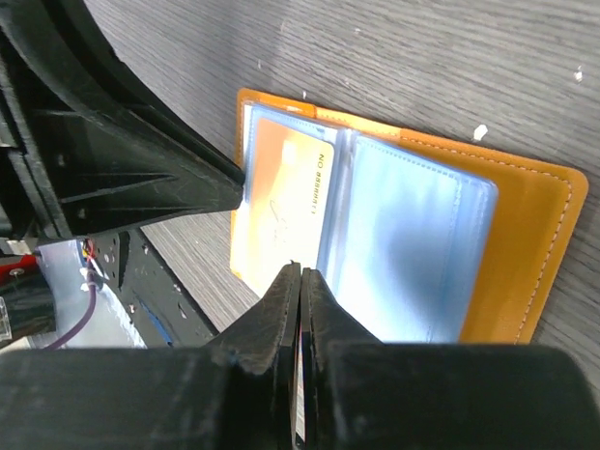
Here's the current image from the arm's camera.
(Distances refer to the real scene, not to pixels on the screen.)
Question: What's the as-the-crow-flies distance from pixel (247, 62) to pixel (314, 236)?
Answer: 9.5 centimetres

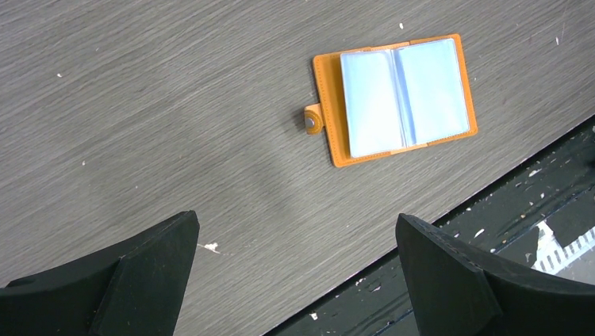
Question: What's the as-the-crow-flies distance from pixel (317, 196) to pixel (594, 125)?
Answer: 33.6 centimetres

